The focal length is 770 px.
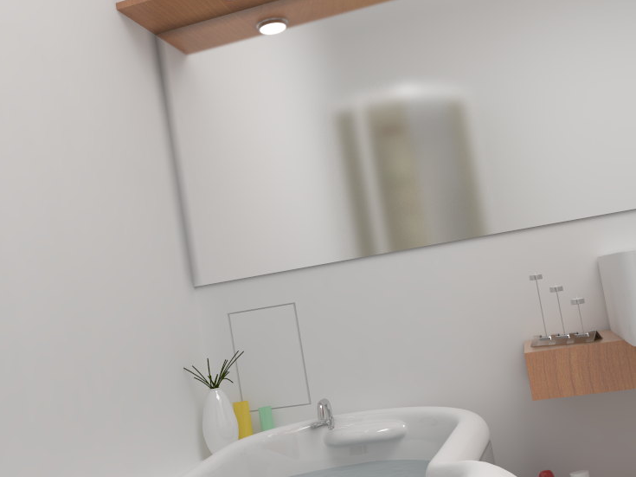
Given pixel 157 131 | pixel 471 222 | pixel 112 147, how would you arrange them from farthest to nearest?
pixel 157 131
pixel 471 222
pixel 112 147

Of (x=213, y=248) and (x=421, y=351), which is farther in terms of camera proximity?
(x=213, y=248)

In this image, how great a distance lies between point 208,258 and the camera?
102 inches

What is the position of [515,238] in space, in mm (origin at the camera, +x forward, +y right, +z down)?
(2335, 596, 1)

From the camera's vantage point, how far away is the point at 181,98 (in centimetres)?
263

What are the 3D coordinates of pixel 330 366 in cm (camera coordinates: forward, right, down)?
(247, 4, 41)

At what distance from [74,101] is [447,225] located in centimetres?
115

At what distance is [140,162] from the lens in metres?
2.38

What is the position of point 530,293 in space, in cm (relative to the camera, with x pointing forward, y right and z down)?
(232, 64, 16)

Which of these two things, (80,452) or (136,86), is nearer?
(80,452)

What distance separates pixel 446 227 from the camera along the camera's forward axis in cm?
238

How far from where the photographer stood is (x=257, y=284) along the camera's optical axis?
100 inches

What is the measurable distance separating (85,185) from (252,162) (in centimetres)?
66

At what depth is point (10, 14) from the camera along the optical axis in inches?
73.0

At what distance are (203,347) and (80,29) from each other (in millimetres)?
1079

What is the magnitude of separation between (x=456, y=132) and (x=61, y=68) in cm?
117

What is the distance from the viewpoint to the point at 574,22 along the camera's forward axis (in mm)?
2312

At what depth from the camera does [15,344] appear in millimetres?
1637

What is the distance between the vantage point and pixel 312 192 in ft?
8.19

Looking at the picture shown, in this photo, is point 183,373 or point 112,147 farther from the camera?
point 183,373

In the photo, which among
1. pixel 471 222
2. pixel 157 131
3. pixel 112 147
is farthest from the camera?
pixel 157 131

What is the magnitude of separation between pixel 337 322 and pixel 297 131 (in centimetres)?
64

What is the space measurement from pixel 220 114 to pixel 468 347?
43.9 inches
